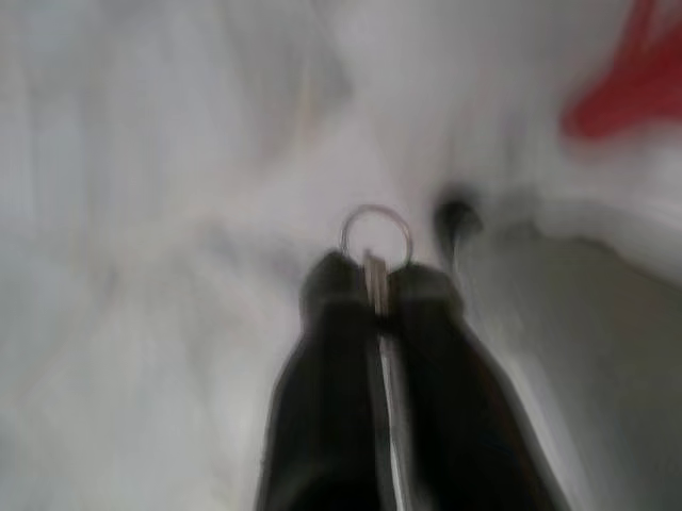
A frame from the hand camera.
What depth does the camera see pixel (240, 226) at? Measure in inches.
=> Looks like 26.3 inches.
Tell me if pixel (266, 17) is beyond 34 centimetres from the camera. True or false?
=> True.
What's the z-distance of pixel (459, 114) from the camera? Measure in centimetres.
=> 60.1 centimetres.
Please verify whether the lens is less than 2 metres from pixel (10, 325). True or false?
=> True.
